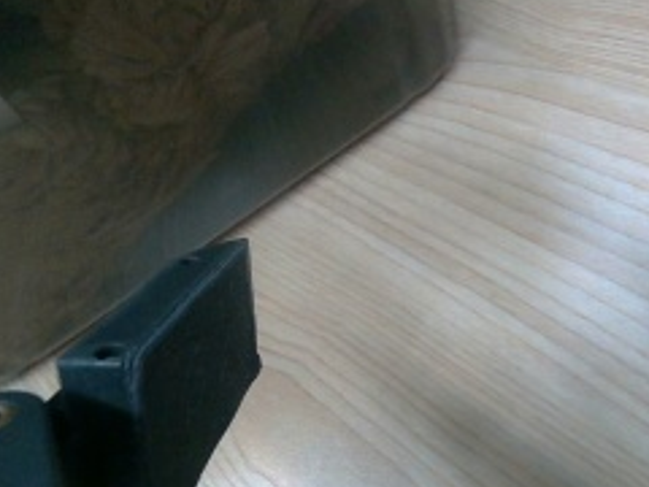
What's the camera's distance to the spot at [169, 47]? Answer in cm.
Estimated at 14.1 cm.

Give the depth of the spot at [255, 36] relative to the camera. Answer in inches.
The depth is 5.9 in.

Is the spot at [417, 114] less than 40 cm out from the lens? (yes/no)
Yes.

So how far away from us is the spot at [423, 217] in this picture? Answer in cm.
Depth: 16.5 cm.

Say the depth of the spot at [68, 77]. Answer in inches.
Looks like 5.3 in.

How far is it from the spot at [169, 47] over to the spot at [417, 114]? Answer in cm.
About 7.8 cm apart.

